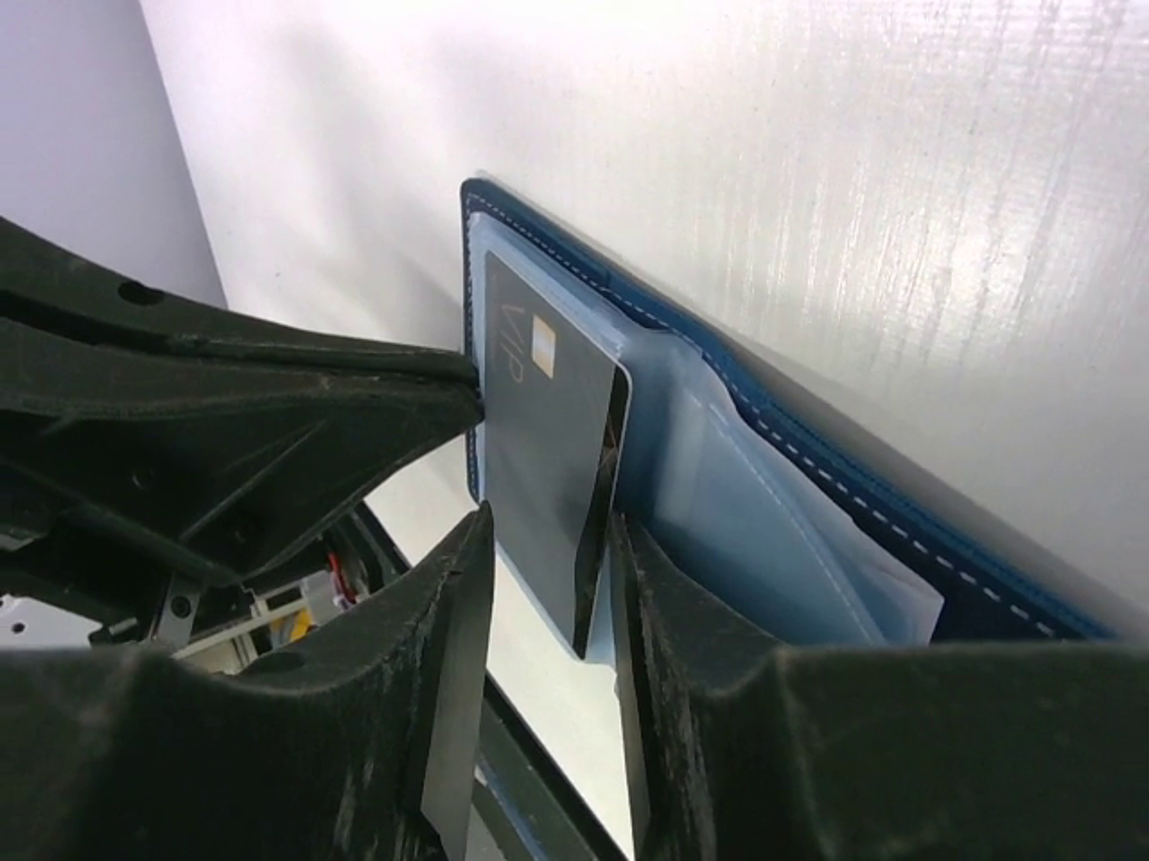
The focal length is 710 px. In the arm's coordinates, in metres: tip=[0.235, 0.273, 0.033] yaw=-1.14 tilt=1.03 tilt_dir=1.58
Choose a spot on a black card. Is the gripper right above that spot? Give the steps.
Black card: pixel (557, 395)
Going straight down, the gripper lands at: (570, 519)
Gap right in the picture ≈ -0.005 m
Gap up in the picture ≈ 0.028 m
Picture right, in the arm's axes = (cos(yaw), sin(yaw)) = (cos(-1.14), sin(-1.14)) = (0.418, -0.909)
Picture up, in the arm's axes = (-sin(yaw), cos(yaw)) = (0.909, 0.418)
Move = gap right * picture right + gap up * picture up = -0.005 * (0.418, -0.909) + 0.028 * (0.909, 0.418) = (0.023, 0.016) m
Target = tip + move = (0.235, 0.273) + (0.023, 0.016) = (0.258, 0.289) m
Length of the move = sqrt(0.023^2 + 0.016^2) = 0.028 m
Lined up (within 0.02 m)? 0.028 >= 0.02, so no
